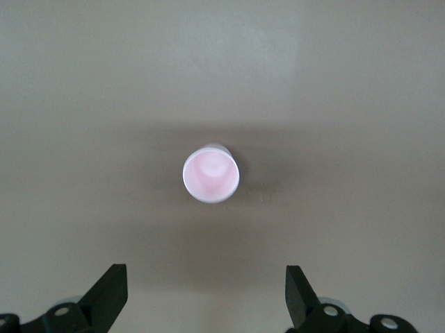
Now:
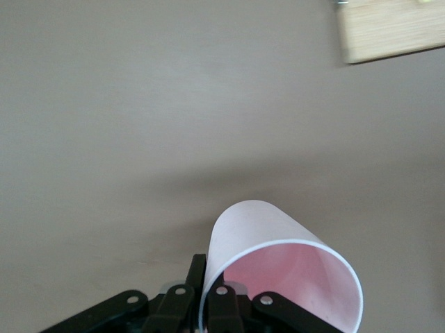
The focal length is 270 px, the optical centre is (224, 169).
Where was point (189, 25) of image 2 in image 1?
[359, 39]
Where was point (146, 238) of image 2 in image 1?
[274, 185]
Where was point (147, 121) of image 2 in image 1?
[304, 103]
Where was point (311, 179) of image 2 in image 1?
[401, 172]
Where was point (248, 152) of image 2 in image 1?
[366, 142]
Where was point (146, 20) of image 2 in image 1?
[329, 28]
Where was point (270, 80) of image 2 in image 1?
[401, 95]
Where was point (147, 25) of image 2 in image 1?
[328, 31]
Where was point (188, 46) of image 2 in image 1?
[352, 55]
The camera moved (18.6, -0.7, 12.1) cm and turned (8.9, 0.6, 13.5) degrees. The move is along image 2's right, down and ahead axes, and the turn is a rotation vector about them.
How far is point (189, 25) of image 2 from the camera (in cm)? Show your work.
Same point in image 1: (359, 39)
Lens distortion: small
With the camera's turn undone = (359, 39) rotated by (-8.9, -0.6, -13.5) degrees = (320, 63)
Parallax in x = 320 − 189 = 131 px
Pixels from centre = 320 − 224 = 96 px
Depth = (focal length × move right − pixels from centre × move ahead) / parallax = (270 × 18.6 − 96 × 12.1) / 131 = (5022 − 1161.6) / 131 = 3860.4 / 131 = 29.5 cm
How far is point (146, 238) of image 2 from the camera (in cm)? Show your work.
Same point in image 1: (274, 185)
Lens distortion: small
With the camera's turn undone = (274, 185) rotated by (-8.9, -0.6, -13.5) degrees = (279, 215)
Parallax in x = 279 − 146 = 133 px
Pixels from centre = 279 − 224 = 55 px
Depth = (focal length × move right − pixels from centre × move ahead) / parallax = (270 × 18.6 − 55 × 12.1) / 133 = (5022 − 665.5) / 133 = 4356.5 / 133 = 32.8 cm
